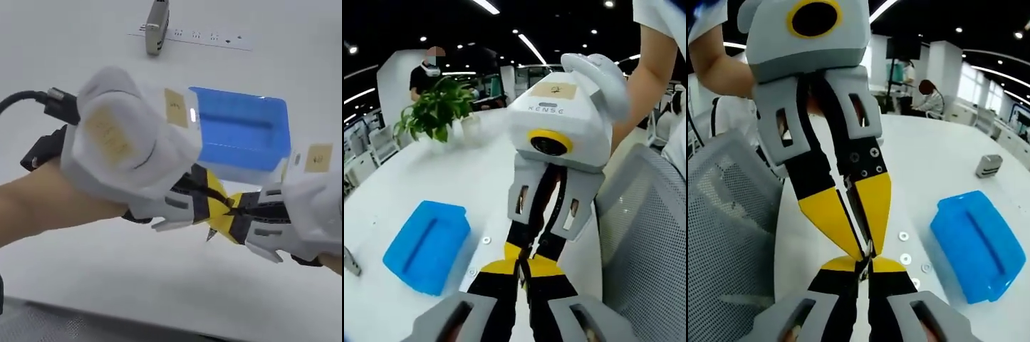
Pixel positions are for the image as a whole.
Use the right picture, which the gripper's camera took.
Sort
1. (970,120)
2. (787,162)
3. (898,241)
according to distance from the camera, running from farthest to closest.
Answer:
(970,120) → (898,241) → (787,162)

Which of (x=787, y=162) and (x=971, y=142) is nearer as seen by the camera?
(x=787, y=162)

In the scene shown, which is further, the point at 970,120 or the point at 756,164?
the point at 970,120

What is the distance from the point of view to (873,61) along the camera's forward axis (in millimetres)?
3510

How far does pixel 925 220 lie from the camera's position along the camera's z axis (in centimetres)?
22.4

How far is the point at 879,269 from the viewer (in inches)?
3.01

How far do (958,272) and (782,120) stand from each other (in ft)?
0.83

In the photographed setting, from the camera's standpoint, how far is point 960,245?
14.3 cm

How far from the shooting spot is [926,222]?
0.722ft

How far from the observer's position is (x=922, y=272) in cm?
15.3

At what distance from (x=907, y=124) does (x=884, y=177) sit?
1.967 feet

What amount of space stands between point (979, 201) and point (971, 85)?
18.741 feet

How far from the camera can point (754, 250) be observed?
0.16m

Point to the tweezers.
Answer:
[860,224]

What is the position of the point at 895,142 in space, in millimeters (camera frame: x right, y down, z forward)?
(113, -88, 452)

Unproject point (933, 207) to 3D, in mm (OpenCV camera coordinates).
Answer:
(137, 66, 247)

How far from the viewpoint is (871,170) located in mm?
86

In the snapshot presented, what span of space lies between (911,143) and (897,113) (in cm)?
205.5
